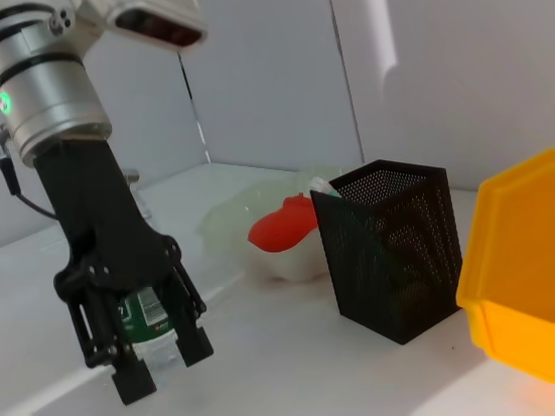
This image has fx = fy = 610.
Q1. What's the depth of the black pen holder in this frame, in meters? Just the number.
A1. 0.421

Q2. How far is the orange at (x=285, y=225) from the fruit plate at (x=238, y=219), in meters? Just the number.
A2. 0.110

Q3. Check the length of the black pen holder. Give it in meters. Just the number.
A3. 0.138

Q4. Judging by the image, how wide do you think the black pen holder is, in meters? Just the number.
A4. 0.097

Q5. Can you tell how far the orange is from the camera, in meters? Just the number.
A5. 0.565

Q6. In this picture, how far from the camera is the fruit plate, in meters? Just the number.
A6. 0.665

